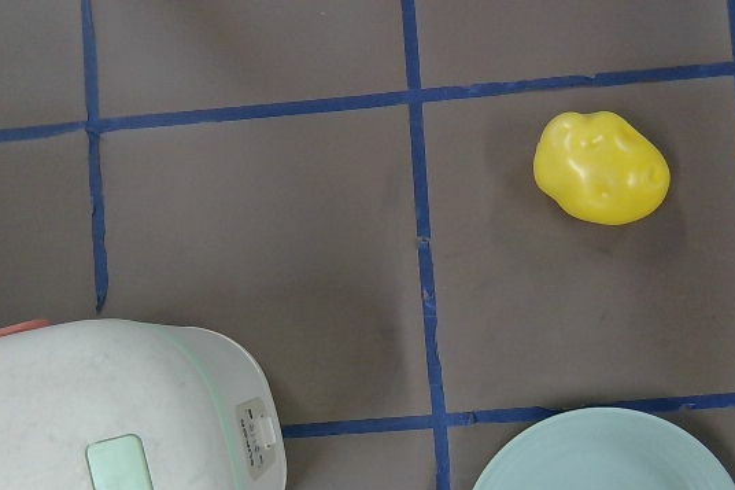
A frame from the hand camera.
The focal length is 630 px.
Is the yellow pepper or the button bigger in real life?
The yellow pepper.
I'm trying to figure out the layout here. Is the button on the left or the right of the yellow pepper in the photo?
Left.
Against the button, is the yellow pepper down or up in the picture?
Up.
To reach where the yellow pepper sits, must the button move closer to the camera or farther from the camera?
Farther.
